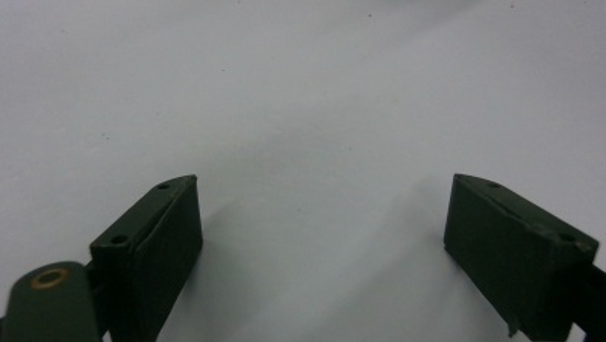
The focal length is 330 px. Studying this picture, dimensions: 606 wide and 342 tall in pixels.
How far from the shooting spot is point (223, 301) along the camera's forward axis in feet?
0.318

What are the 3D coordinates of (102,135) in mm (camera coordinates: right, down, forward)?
(-79, -14, 127)

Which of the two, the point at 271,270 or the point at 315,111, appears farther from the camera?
the point at 315,111

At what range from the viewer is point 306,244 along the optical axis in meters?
0.106

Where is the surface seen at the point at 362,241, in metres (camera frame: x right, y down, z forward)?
(0.019, 0.023, 0.107)

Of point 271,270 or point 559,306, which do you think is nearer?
point 559,306

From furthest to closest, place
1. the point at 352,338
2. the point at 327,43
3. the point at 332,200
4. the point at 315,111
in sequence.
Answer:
the point at 327,43 > the point at 315,111 > the point at 332,200 > the point at 352,338

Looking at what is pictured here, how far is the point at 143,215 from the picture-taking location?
0.071 metres

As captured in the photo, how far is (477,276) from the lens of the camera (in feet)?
0.262

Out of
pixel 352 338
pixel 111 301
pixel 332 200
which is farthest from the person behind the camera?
pixel 332 200

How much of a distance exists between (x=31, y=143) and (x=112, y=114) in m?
0.031

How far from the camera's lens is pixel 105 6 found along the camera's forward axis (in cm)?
17.1

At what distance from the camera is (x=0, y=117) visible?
13.1 cm

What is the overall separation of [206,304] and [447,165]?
0.096 meters

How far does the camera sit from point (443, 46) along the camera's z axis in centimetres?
16.1

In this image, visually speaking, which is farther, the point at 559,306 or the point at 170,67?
the point at 170,67

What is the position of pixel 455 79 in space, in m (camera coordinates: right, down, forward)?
(0.069, -0.041, 0.149)

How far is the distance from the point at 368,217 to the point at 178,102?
3.56 inches

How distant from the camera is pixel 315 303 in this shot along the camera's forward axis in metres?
0.097

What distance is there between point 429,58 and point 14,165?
178 millimetres

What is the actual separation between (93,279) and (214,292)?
0.136ft

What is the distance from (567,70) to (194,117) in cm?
17.1

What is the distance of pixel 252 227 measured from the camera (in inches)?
4.29
